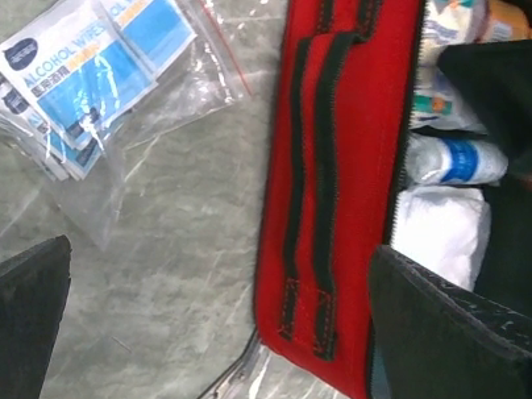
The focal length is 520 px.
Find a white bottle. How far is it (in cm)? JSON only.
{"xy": [437, 161], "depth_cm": 33.0}
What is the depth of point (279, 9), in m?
0.280
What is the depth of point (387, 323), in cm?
12.8
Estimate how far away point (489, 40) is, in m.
0.316
